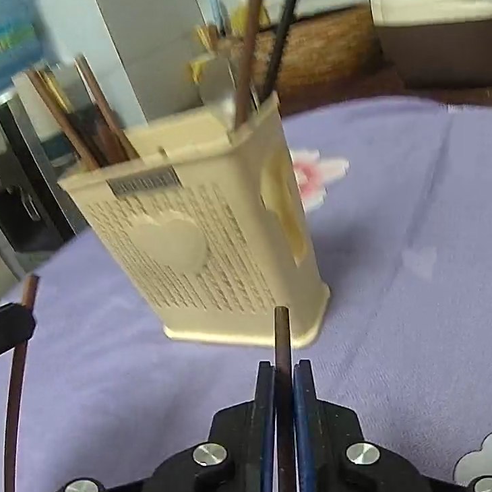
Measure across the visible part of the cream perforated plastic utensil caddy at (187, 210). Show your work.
Physical size ≈ 16.8 cm
Endpoints: (163, 119), (223, 341)
Size in the image = √((223 - 163)² + (341 - 119)²) = 230 px
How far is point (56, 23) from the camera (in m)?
0.815
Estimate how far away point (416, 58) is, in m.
0.580
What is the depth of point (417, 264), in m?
0.306
